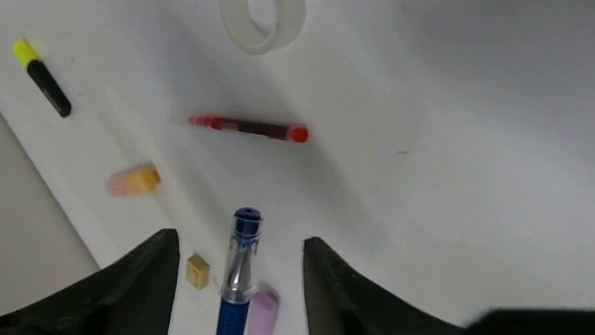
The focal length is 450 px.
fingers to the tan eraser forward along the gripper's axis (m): 0.14
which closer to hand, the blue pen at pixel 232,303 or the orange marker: blue pen
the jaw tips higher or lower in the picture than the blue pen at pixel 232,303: higher
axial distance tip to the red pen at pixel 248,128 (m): 0.15
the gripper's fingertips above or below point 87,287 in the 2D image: above
